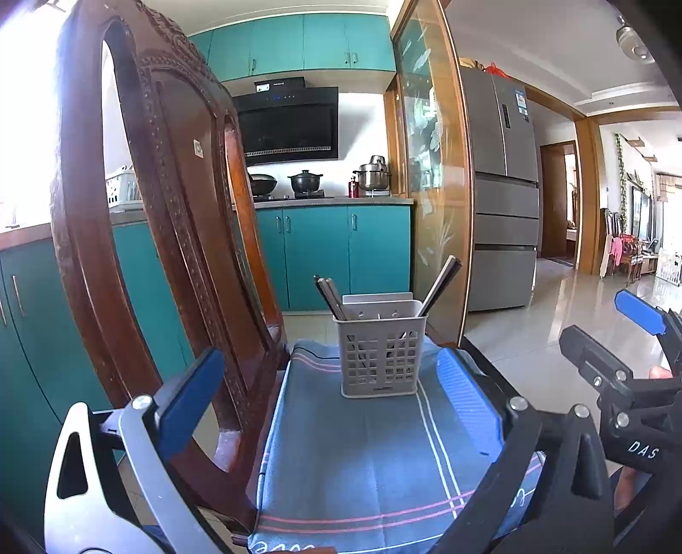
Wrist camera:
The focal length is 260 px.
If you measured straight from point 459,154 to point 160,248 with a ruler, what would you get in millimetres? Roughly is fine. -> 1169
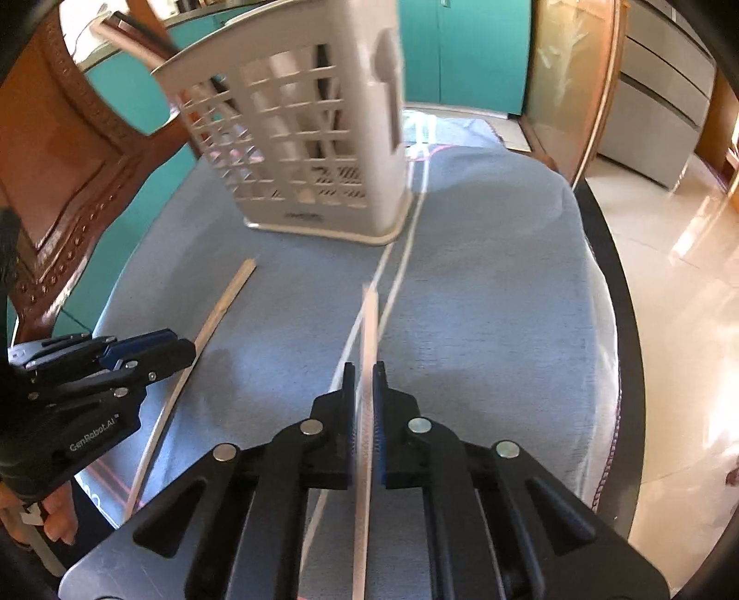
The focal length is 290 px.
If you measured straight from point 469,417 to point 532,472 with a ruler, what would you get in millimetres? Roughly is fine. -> 69
